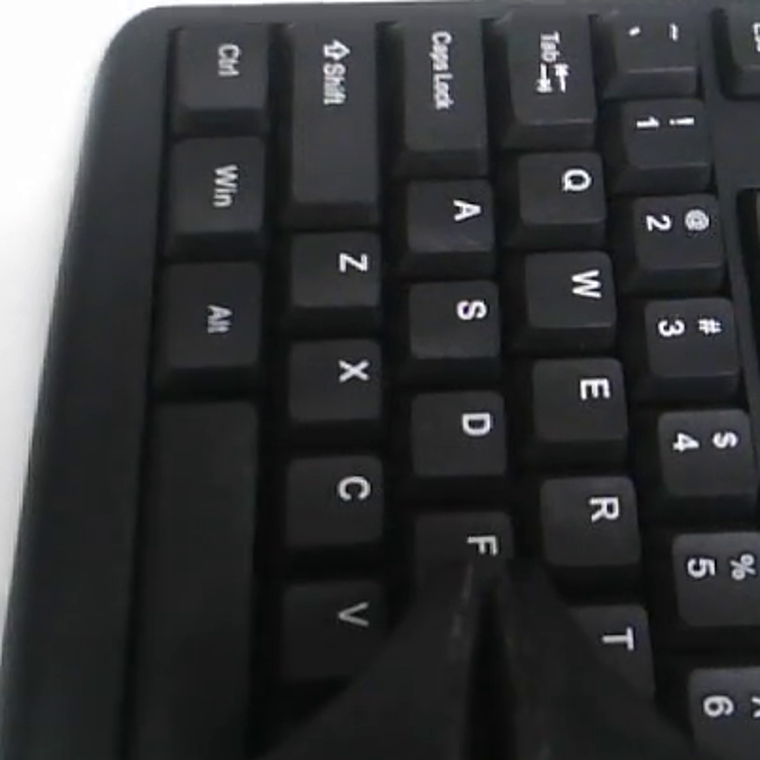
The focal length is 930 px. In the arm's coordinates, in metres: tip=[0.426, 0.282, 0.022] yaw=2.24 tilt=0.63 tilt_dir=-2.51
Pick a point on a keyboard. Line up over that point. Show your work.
Keyboard: pixel (345, 284)
Going straight down, the gripper lands at: (479, 676)
Gap right in the picture ≈ -0.023 m
Gap up in the picture ≈ 0.061 m
Picture right, in the arm's axes = (cos(yaw), sin(yaw)) = (cos(2.24), sin(2.24)) = (-0.620, 0.784)
Picture up, in the arm's axes = (-sin(yaw), cos(yaw)) = (-0.784, -0.620)
Move = gap right * picture right + gap up * picture up = -0.023 * (-0.620, 0.784) + 0.061 * (-0.784, -0.620) = (-0.034, -0.056) m
Goal = tip + move = (0.426, 0.282) + (-0.034, -0.056) = (0.392, 0.226) m
Distance to move = sqrt((-0.034)^2 + (-0.056)^2) = 0.066 m
Lined up before the move (within 0.02 m)? 0.066 >= 0.02, so no
